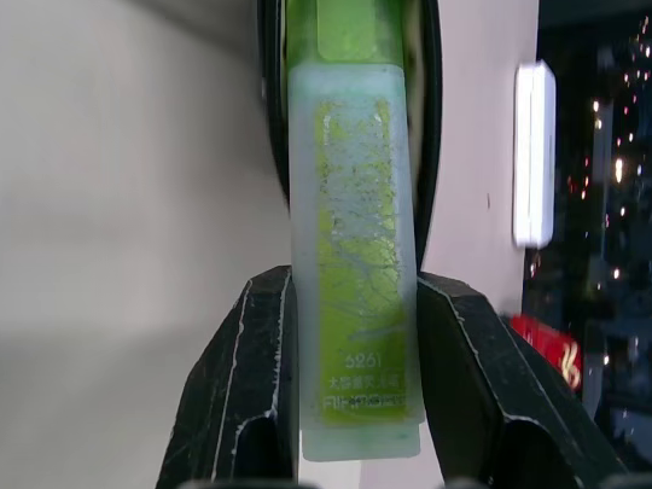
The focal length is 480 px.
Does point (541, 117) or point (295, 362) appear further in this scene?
point (541, 117)

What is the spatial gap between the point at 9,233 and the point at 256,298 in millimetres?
61

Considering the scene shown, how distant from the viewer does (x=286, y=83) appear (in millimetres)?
104

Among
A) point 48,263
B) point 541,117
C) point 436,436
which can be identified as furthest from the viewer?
point 541,117

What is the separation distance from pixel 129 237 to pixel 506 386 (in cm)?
10.0

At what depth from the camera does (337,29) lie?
0.326 feet

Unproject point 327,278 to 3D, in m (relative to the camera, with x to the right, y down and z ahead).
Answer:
(0.000, 0.006, 0.091)

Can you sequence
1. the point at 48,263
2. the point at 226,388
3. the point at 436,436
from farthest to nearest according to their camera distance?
the point at 48,263 > the point at 436,436 > the point at 226,388

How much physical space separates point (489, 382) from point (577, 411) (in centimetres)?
1.1

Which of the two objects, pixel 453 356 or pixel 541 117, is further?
pixel 541 117

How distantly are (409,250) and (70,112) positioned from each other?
86 millimetres

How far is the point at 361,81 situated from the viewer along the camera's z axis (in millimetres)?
97

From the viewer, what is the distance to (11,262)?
10.1 centimetres

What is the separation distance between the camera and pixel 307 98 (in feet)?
0.317

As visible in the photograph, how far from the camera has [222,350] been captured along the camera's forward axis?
0.067 m

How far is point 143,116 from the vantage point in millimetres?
129

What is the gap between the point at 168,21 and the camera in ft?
0.438

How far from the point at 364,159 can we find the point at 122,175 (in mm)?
68

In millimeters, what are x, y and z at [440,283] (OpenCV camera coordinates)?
(21, 7, 89)

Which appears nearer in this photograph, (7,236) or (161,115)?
(7,236)

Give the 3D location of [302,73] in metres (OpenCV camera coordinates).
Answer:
(-0.005, -0.036, 0.098)

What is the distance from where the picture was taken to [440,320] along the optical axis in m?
0.079
